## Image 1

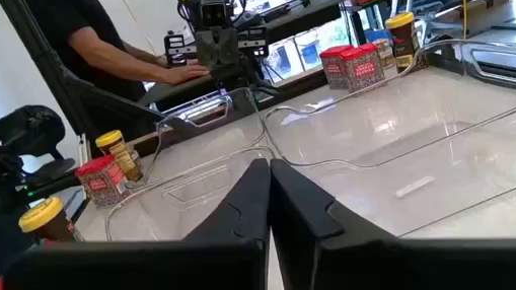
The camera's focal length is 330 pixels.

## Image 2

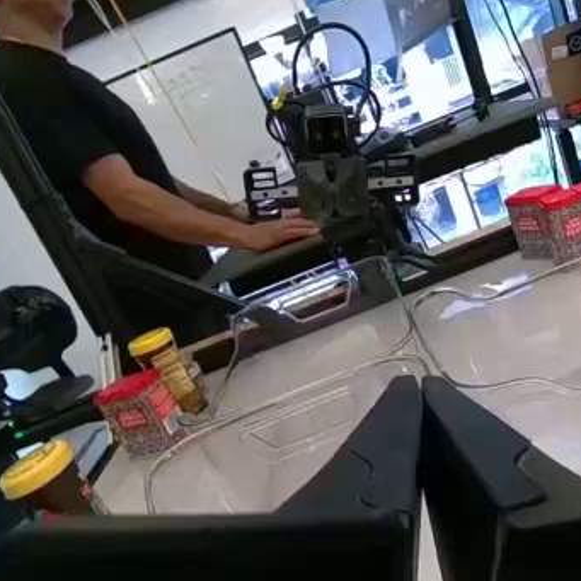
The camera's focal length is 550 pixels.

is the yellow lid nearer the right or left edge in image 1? left
